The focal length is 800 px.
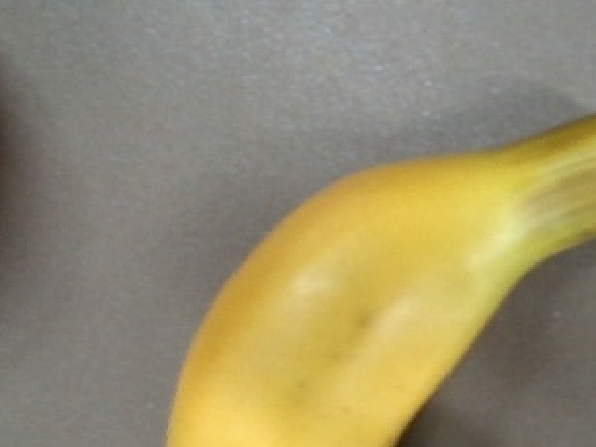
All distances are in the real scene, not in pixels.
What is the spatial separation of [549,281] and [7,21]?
113mm

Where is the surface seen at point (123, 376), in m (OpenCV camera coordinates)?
(-0.035, 0.031, 0.162)

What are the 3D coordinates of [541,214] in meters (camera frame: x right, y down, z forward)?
(0.037, -0.001, 0.118)

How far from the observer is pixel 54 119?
16.1cm

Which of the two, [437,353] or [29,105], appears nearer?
[437,353]

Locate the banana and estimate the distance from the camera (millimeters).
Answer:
[314,380], 119 millimeters

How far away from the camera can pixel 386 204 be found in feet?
0.400

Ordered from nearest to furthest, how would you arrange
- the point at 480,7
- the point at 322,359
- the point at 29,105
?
the point at 322,359 < the point at 480,7 < the point at 29,105

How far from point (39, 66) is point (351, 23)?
6.1cm

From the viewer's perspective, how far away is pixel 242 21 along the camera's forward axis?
0.150 m

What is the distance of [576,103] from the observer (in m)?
0.136

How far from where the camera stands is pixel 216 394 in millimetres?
123

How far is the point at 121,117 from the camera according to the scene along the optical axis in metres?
0.157

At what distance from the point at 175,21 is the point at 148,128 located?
2.0 cm

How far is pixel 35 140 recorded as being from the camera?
0.162 m

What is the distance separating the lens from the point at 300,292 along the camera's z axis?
4.76 inches

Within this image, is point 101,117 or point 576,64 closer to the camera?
point 576,64

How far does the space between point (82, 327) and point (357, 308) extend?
0.069 meters
